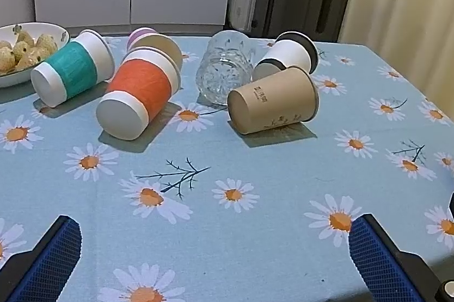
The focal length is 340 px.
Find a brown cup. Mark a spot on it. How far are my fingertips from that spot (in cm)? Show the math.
Where the fingertips would meet: at (216, 213), depth ≈ 13.1 cm
Brown cup: at (280, 99), depth ≈ 36.1 cm
Forward = object depth - fingertip depth = 36.1 - 13.1 = 23.0 cm
Right of the fingertips ≈ 6.9 cm
Down from the fingertips ≈ -6.4 cm
Distance = √(forward² + right² + down²) = √(23.0² + 6.9² + (-6.4)²) = 24.9 cm
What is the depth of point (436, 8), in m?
0.95
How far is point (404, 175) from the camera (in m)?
0.35
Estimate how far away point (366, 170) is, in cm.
35.3
